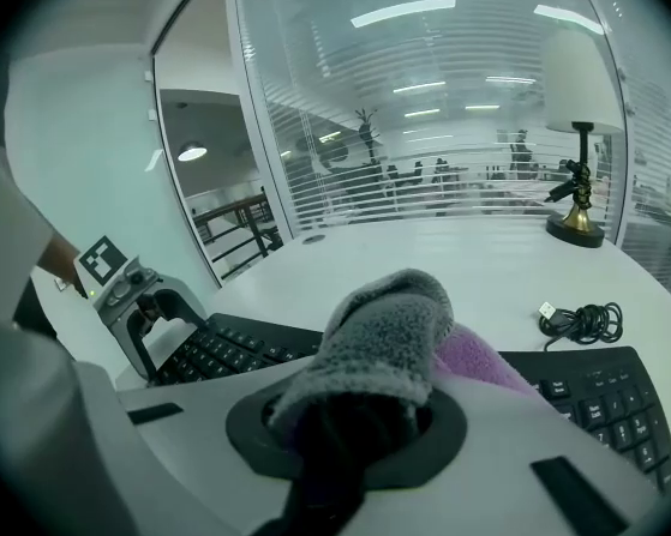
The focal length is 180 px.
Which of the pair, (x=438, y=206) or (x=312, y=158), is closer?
(x=438, y=206)

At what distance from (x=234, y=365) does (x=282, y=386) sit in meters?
0.107

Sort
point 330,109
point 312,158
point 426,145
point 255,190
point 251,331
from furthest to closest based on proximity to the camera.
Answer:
point 255,190 > point 312,158 > point 330,109 > point 426,145 > point 251,331

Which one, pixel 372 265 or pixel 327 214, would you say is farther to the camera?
pixel 327 214

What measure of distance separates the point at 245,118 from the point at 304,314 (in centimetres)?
67.8

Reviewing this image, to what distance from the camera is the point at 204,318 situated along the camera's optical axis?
8.72 inches

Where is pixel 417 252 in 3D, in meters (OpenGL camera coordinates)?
(0.140, 0.027, -0.292)

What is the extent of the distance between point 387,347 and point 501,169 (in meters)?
0.512

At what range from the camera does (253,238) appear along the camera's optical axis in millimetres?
1863

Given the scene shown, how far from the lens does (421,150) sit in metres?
0.370

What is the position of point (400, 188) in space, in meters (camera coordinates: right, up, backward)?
(0.169, 0.210, -0.437)

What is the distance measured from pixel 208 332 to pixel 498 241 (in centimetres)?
46.4

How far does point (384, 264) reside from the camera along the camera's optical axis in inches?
11.17

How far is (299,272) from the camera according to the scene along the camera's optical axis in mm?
335

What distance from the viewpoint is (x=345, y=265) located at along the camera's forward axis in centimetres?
31.3

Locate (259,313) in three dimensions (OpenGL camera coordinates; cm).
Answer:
(-10.8, -6.5, -24.7)

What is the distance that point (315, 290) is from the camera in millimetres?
266

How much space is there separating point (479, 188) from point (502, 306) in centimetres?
35.6

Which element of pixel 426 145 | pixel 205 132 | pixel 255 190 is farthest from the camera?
pixel 255 190

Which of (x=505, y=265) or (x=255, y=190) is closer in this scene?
(x=505, y=265)

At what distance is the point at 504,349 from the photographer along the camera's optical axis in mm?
107

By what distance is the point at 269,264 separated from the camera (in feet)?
1.359

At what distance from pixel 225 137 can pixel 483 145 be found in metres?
3.578
